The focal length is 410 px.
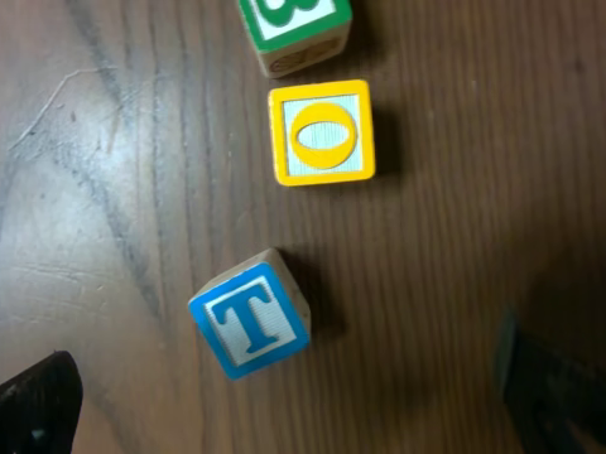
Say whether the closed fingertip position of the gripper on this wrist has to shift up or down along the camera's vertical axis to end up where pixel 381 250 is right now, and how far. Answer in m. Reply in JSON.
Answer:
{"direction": "up", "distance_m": 0.026}

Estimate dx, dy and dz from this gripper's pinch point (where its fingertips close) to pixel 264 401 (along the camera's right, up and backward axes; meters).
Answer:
(-0.009, -0.035, -0.067)

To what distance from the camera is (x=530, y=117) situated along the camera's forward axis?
0.150 metres

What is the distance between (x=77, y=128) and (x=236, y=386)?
0.392 feet

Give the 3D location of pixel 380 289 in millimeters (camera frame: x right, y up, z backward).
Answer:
(29, -23, -156)

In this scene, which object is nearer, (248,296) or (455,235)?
(248,296)

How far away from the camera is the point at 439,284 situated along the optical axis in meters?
0.156

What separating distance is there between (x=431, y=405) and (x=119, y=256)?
0.134 meters

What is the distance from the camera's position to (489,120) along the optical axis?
15.0cm

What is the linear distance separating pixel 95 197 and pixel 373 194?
4.23 inches

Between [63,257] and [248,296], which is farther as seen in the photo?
[63,257]

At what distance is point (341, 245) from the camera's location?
155 mm

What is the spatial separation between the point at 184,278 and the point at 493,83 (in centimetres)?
13.4

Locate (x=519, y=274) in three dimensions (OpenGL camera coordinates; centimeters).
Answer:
(7.9, -1.7, -15.5)

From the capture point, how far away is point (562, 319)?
0.512 feet

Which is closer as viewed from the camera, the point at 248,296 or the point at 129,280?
the point at 248,296

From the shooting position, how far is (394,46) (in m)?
0.148

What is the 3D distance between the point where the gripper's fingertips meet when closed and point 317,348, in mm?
67

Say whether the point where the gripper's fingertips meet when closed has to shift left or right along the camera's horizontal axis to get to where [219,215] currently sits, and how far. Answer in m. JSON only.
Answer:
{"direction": "left", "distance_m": 0.026}

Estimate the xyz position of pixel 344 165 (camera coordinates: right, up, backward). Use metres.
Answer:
(0.012, 0.018, -0.124)

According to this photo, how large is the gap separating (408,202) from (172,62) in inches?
4.04

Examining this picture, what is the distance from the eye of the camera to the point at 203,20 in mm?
149

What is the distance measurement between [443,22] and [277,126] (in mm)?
76

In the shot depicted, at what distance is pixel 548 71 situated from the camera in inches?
5.83

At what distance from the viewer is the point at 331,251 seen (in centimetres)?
15.6
